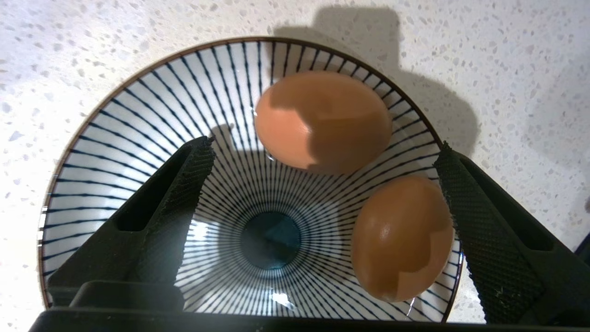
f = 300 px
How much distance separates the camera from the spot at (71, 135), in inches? Its depth is about 5.6 inches.
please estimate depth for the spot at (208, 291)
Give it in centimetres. Its depth is about 15.2 centimetres.
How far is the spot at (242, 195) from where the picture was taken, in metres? Close to 0.155 metres.
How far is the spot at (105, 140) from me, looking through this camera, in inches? The depth is 5.0 inches.
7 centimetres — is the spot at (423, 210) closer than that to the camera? no
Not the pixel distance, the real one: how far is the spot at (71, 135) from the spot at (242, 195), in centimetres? Best guess: 8.7 centimetres.
